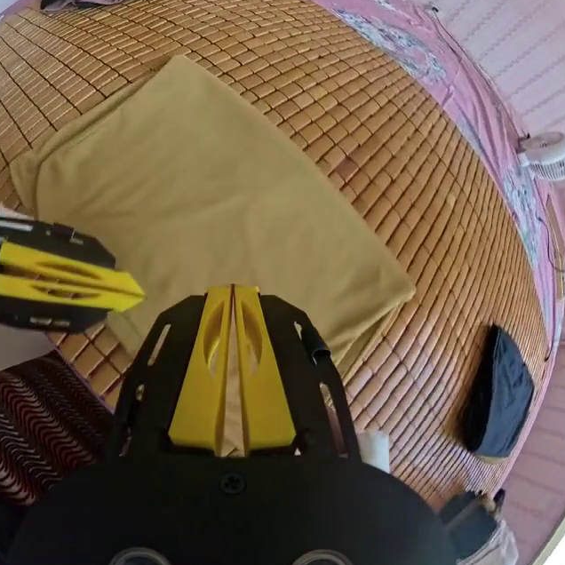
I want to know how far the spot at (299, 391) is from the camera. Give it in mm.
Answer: 70 mm.
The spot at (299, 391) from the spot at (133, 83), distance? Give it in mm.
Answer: 388 mm.
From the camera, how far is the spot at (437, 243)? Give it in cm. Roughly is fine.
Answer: 36 cm.
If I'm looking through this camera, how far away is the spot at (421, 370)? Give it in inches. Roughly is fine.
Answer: 13 in.
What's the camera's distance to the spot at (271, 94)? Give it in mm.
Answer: 292 mm.
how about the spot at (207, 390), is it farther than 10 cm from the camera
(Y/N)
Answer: N.
